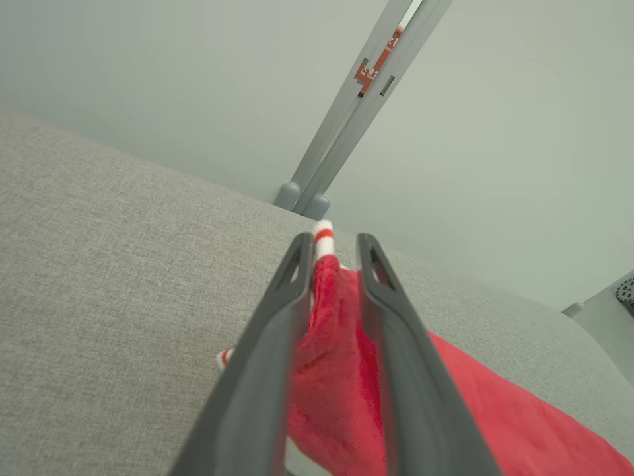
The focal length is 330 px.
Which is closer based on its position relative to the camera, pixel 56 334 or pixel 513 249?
pixel 56 334

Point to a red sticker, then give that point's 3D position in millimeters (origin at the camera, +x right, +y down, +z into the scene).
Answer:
[369, 73], at (87, -270, 516)

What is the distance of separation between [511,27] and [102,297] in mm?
633

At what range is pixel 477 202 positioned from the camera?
70.9 cm

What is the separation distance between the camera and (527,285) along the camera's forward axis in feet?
3.049

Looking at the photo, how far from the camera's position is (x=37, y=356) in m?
0.157

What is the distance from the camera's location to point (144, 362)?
0.179 metres

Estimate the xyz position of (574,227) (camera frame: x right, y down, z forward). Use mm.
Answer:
(642, -25, 779)

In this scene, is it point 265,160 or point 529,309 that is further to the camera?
point 265,160

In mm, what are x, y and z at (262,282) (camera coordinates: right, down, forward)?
(-43, 35, 259)

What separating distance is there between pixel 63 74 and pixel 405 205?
2.172ft

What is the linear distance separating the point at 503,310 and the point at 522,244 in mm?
465

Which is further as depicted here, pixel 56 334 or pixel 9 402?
pixel 56 334

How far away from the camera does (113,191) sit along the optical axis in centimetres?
25.8

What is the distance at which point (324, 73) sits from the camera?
512mm

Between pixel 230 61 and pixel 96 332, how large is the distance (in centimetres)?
45.6

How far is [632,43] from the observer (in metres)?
0.497

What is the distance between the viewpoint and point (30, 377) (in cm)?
15.0

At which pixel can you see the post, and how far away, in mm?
(335,142), 596 mm
